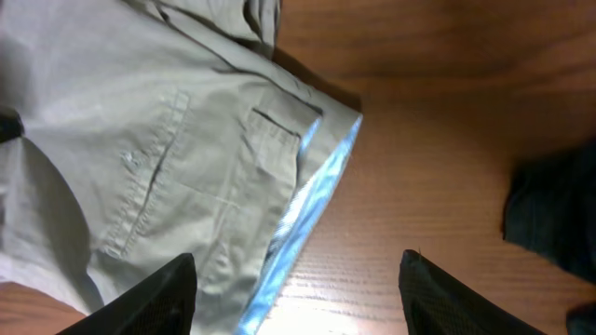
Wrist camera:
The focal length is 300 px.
The z-distance from the camera to point x=353, y=59 is 235 millimeters.
Relative to the camera, point x=402, y=94 sits at a depth of 228 millimeters.
Checking point x=483, y=172 against point x=98, y=221, the one with less depth is point x=483, y=172.
In camera coordinates, point x=330, y=76 has a depth of 238 millimeters.
From the viewpoint of this photo, point x=457, y=43 is 223 millimeters away.
Measured from the camera, point x=579, y=107 is 208 millimeters away.
